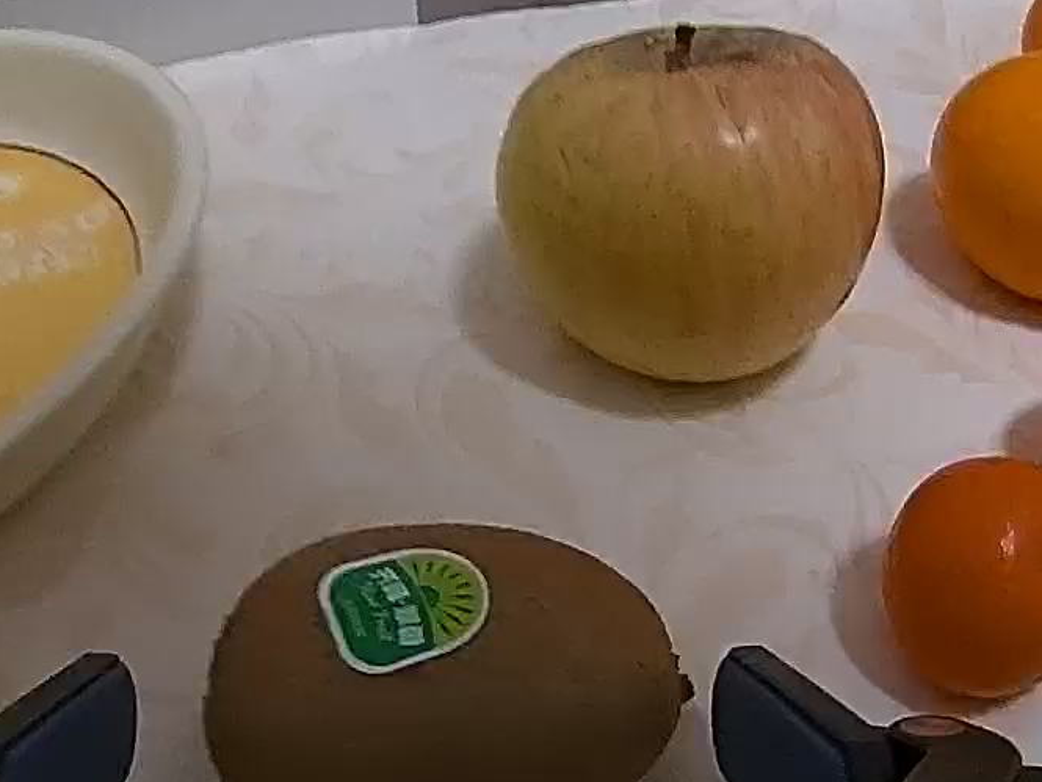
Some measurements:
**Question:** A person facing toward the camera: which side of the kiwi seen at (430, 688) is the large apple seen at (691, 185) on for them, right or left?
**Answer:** Left

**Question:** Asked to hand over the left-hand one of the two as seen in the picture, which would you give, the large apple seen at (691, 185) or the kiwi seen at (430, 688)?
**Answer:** The kiwi

